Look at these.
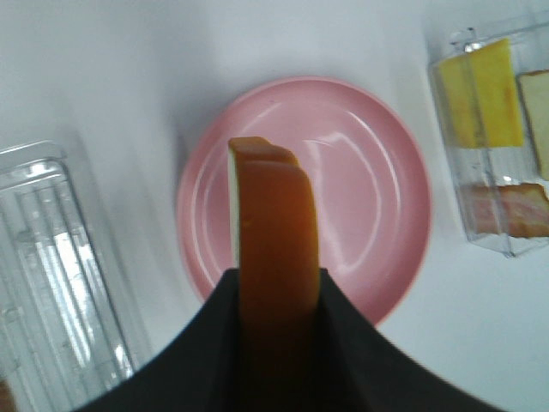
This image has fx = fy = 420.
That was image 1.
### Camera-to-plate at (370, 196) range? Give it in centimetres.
36.1

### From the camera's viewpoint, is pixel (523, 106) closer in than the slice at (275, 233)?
No

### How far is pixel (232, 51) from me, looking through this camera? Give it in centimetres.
33.0

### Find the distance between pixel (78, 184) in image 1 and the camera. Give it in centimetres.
29.4

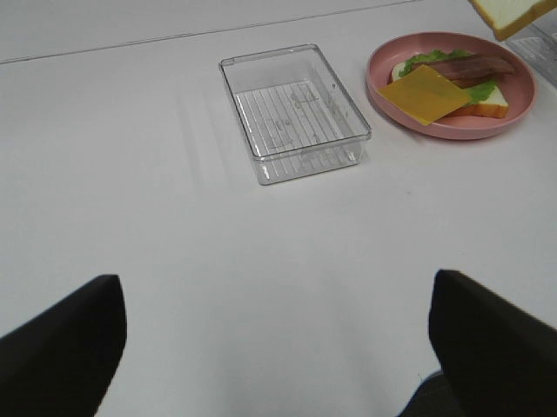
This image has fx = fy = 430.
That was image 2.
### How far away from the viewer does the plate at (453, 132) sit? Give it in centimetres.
50.0

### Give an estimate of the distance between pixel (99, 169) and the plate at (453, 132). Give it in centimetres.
40.8

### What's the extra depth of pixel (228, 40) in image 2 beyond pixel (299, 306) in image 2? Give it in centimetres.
29.3

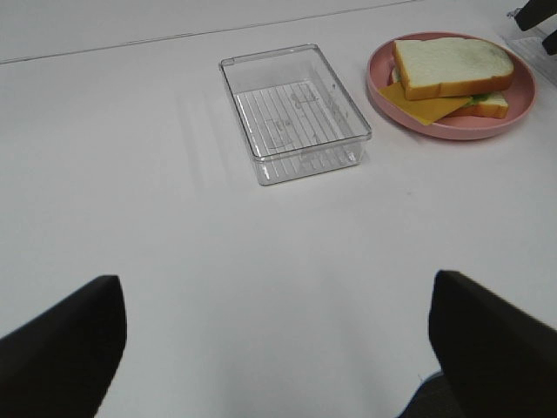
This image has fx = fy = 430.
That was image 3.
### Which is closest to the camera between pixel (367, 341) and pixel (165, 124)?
pixel (367, 341)

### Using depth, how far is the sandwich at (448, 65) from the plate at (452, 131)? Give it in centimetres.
9.2

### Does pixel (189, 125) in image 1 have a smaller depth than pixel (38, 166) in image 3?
Yes

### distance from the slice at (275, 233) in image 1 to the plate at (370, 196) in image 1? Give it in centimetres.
27.9

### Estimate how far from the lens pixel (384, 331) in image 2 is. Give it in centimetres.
36.5

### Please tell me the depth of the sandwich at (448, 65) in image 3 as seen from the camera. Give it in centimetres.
53.2

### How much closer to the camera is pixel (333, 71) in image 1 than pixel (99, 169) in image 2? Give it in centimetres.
13.5

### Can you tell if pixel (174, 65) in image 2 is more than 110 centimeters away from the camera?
No

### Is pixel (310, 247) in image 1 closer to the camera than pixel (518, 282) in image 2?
Yes

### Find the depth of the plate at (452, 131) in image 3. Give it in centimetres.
49.7

